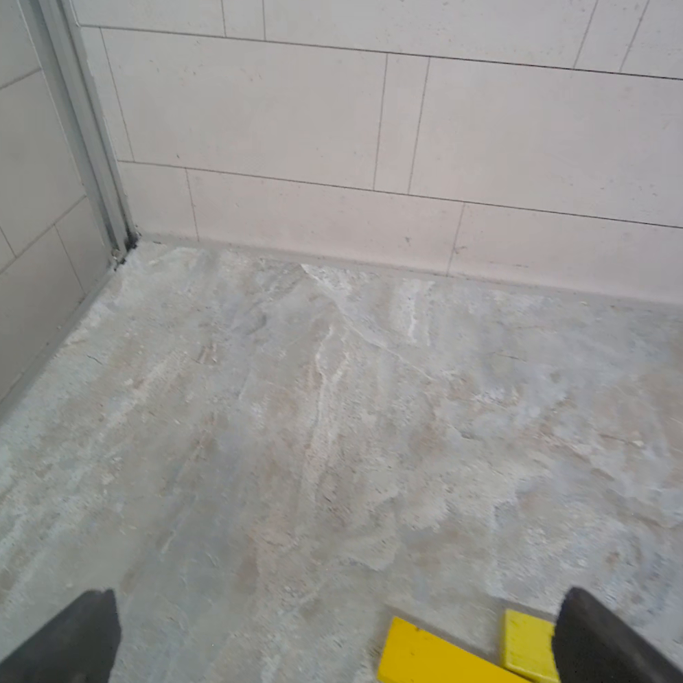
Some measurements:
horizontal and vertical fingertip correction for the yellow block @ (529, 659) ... right: 11 cm, then down: 17 cm
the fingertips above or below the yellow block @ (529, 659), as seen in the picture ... above
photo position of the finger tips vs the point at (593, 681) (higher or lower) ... higher
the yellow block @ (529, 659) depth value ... 25 cm
